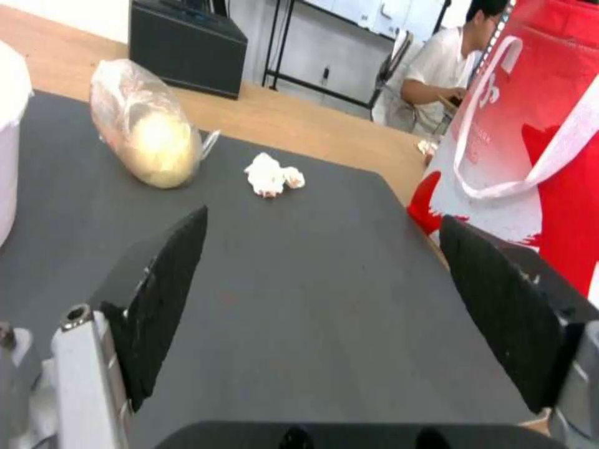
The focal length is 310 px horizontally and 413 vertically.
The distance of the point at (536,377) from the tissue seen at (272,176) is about 35.6 cm.
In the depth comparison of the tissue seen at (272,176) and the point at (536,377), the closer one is the point at (536,377).
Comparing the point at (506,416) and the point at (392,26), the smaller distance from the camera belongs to the point at (506,416).
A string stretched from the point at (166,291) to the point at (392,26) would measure 355.8 cm.
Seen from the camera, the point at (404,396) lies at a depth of 27.6 cm.
